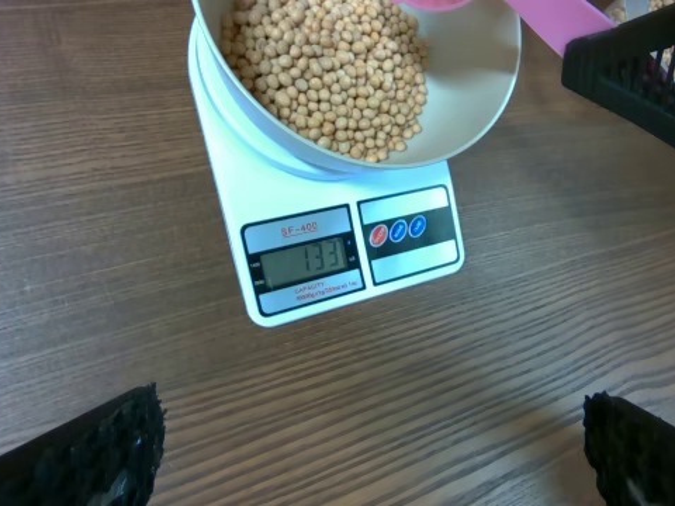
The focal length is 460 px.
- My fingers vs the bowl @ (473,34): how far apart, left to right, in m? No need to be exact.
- 0.05 m to the right.
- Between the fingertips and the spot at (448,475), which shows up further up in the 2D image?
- The fingertips.
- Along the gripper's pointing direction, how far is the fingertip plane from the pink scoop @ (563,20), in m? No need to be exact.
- 0.13 m.
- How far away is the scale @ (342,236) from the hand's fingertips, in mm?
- 197 mm.
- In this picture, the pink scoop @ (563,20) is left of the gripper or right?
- Right.
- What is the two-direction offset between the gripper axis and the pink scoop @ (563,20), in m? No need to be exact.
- 0.07 m to the right; 0.08 m up.
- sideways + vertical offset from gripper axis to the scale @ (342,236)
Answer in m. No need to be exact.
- 0.03 m to the left; 0.04 m down.
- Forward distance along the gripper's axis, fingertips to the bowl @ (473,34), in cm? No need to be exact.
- 23 cm.
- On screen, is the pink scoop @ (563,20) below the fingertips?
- No.
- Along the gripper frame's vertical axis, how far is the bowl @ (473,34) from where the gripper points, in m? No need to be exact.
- 0.07 m up.
